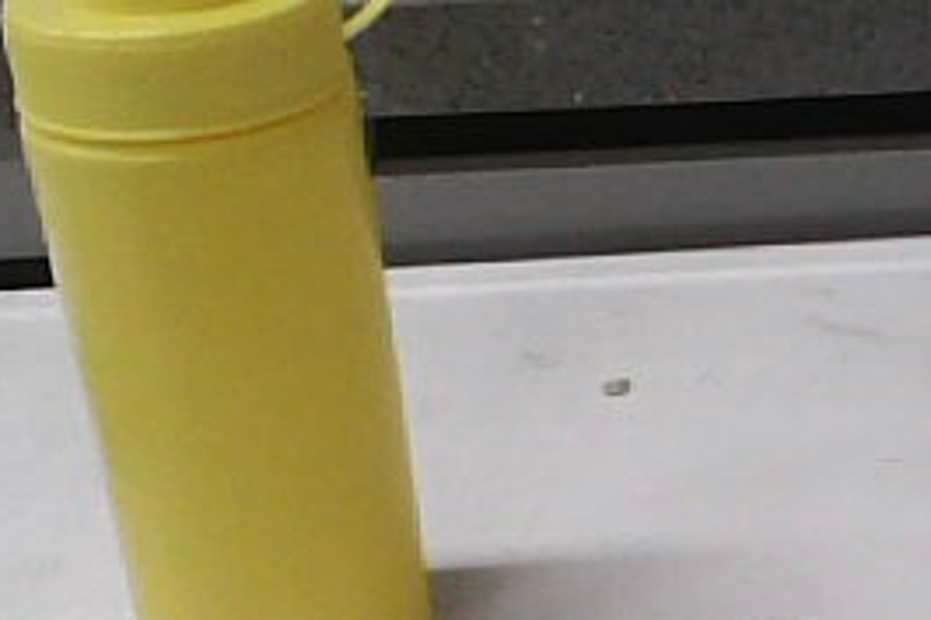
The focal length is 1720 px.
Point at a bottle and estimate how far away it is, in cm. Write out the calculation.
Position in the image: (180, 47)
Opposite edges: (62, 289), (375, 226)
Size in the image = sqrt((375 - 62)^2 + (289 - 226)^2) = 319 px
Physical size: about 5.9 cm
Depth = focal length * physical size / size in the image = 1720 * 5.9 / 319 = 31.8 cm
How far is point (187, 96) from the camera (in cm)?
30.8
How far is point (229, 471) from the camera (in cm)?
34.5
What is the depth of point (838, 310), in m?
0.560
